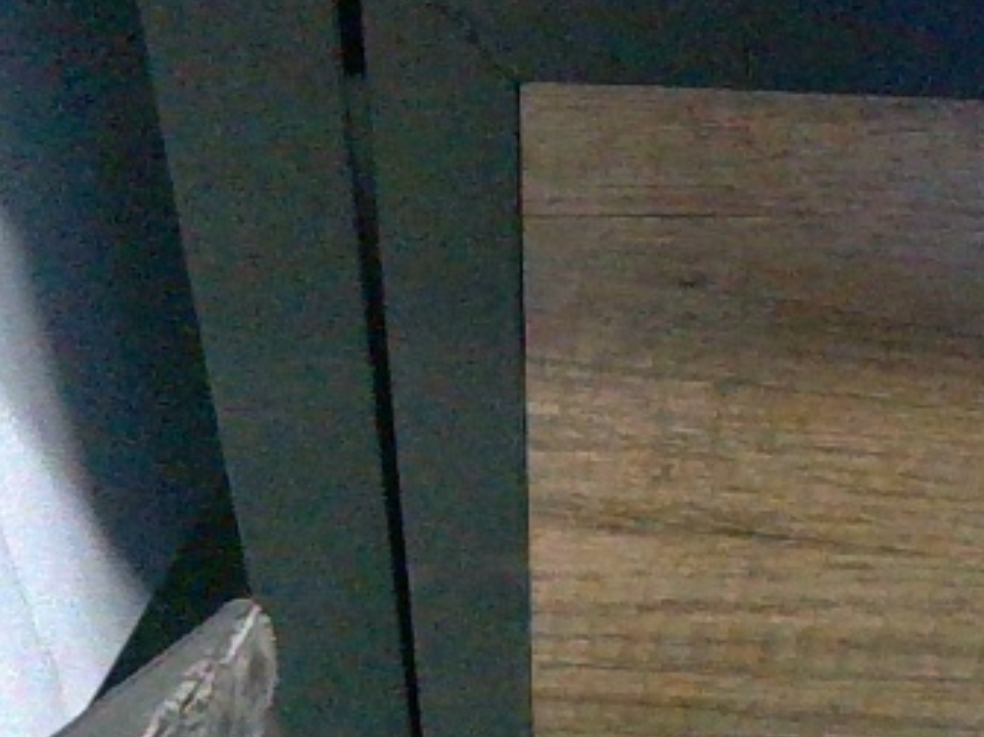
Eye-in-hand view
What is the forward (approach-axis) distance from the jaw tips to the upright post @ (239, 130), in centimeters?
13.1
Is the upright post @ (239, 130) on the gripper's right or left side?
left
